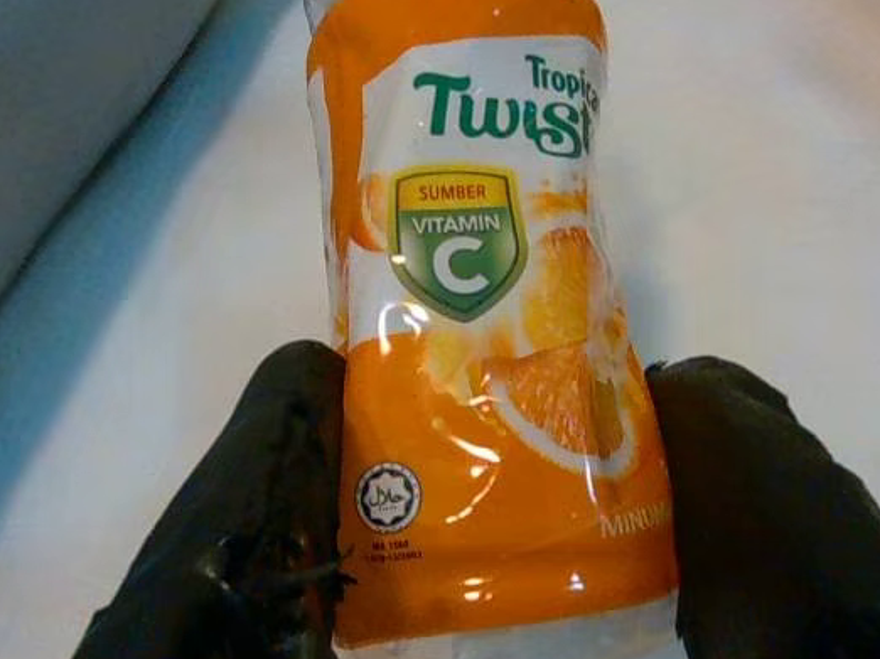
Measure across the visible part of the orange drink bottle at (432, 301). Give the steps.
Physical size ~ 4.0 cm
Edge pixels: (331, 306), (616, 292)
Size in the image = sqrt((616 - 331)**2 + (306 - 292)**2) = 285 px
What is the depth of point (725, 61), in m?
0.230
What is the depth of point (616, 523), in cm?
7.7
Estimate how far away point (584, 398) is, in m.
0.082
